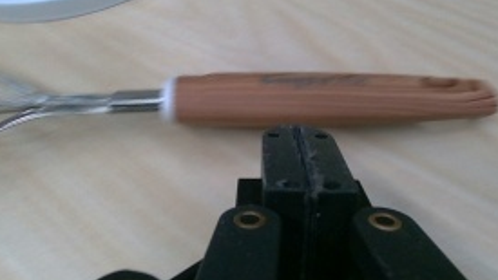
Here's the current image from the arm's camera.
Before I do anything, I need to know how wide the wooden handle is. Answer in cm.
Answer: 1.9
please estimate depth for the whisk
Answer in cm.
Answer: 14.1
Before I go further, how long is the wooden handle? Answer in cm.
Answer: 12.0
